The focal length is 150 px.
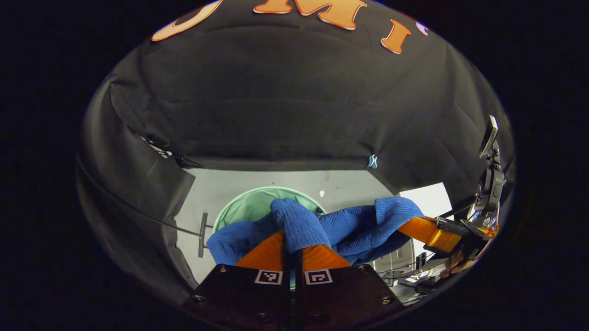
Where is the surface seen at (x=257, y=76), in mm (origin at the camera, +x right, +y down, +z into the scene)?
(-99, -274, 309)

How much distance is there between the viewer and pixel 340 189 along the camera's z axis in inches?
24.25

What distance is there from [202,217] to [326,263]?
535 mm

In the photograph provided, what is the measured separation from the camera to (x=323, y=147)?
56.6 centimetres

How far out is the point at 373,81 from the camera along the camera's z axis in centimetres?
34.6

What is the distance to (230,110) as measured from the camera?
0.375m

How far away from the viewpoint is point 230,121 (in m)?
0.405

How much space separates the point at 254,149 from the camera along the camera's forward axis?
1.687 ft

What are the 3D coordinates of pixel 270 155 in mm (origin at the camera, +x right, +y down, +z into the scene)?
(-94, -53, 553)

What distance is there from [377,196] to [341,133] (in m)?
0.400

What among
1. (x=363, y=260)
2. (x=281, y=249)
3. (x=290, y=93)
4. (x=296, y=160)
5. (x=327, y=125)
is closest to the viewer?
(x=281, y=249)

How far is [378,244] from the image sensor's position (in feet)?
0.401

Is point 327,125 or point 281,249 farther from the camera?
point 327,125

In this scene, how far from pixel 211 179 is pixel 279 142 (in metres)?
0.330

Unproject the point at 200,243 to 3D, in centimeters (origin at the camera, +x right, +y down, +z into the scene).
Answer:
(-34.9, 31.8, 38.9)

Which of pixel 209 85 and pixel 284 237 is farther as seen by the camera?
pixel 209 85

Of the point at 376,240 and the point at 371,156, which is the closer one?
the point at 376,240

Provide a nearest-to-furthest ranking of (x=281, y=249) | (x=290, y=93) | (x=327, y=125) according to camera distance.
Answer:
1. (x=281, y=249)
2. (x=290, y=93)
3. (x=327, y=125)

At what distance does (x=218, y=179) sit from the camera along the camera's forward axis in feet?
1.785

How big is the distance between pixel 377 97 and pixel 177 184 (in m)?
0.836

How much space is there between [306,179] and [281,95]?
38.9 cm

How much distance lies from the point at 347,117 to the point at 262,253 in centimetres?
50.3

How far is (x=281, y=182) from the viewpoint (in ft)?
1.922
